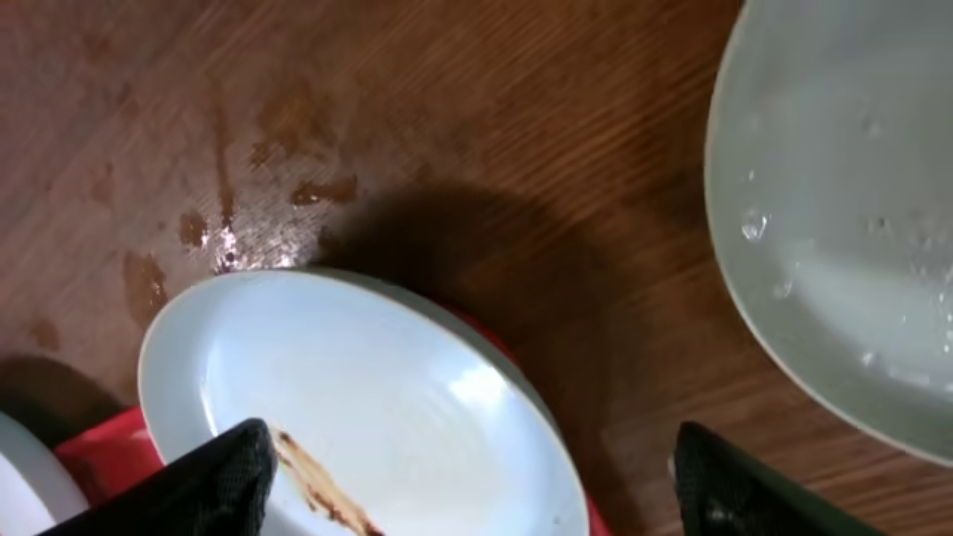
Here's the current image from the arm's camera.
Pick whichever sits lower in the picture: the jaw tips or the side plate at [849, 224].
The jaw tips.
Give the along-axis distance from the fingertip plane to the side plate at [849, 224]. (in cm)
6.3 centimetres.
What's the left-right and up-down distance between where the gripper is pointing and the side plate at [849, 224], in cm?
11.2 centimetres right and 2.3 centimetres up.
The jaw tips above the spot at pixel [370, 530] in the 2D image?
Yes.
